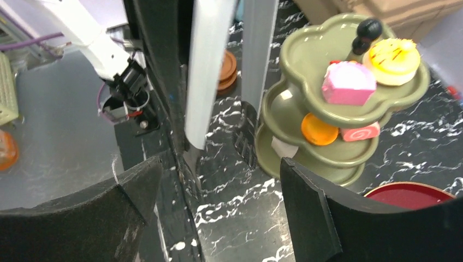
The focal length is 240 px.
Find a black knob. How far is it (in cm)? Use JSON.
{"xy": [368, 29], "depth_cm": 28.1}
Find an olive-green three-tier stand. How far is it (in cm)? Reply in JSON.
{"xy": [317, 45], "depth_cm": 36.9}
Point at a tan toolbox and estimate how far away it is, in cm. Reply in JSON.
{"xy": [412, 16], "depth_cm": 46.9}
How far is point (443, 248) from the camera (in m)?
0.04
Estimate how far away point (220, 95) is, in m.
0.63
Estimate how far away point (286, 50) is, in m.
0.35
